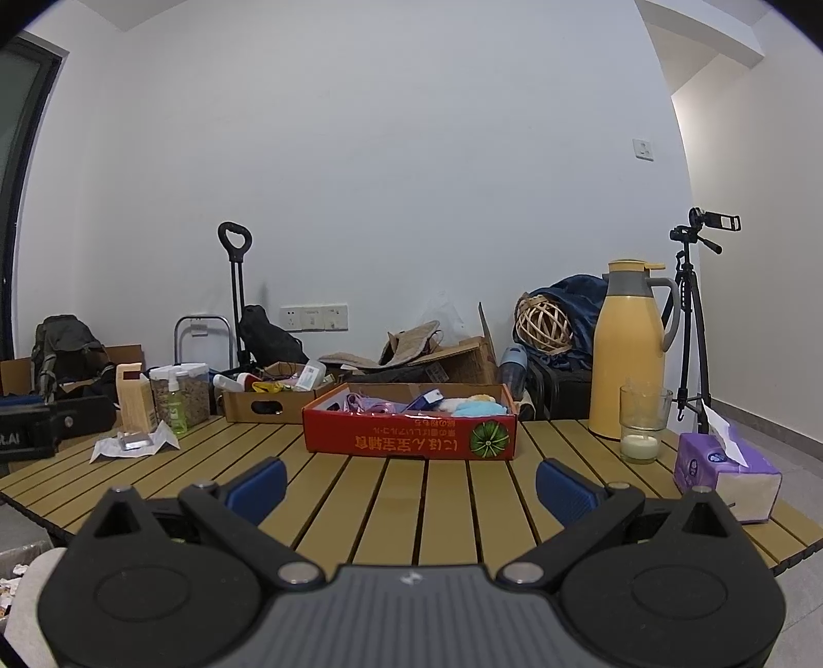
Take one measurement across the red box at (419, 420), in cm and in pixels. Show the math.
Actual span ≈ 32.0 cm
Edge pixels: (303, 417), (516, 423)
Span in pixels = √((516 − 303)² + (423 − 417)²) = 213 px
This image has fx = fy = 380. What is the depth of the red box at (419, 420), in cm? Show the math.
Depth = focal length × actual span / span in pixels = 380 × 32.0 / 213 = 57.1 cm
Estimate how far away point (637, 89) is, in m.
1.069
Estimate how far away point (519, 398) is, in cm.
85.5
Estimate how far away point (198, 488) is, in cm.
8.3
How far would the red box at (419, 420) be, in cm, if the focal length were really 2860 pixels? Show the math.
Depth = focal length × actual span / span in pixels = 2860 × 32.0 / 213 = 429.7 cm
